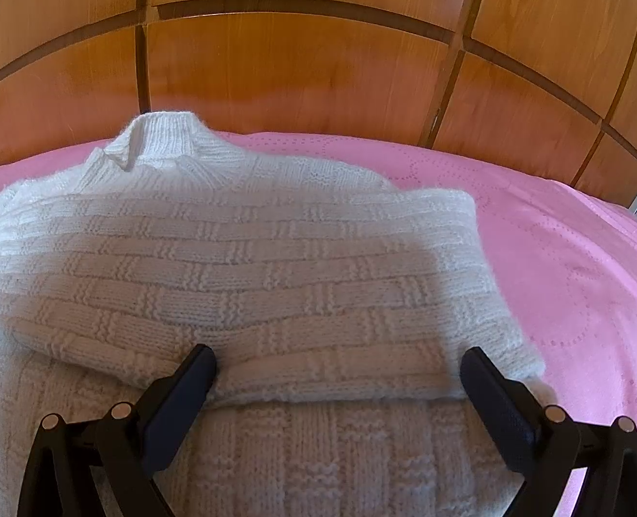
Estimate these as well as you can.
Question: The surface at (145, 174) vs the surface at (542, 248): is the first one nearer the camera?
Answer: Yes

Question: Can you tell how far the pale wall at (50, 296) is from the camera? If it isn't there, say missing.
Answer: missing

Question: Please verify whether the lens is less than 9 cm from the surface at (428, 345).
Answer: No

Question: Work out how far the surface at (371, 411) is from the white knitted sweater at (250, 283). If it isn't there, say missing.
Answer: 7.8 cm

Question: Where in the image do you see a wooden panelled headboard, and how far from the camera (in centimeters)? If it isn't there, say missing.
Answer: (313, 56), 29.0 cm

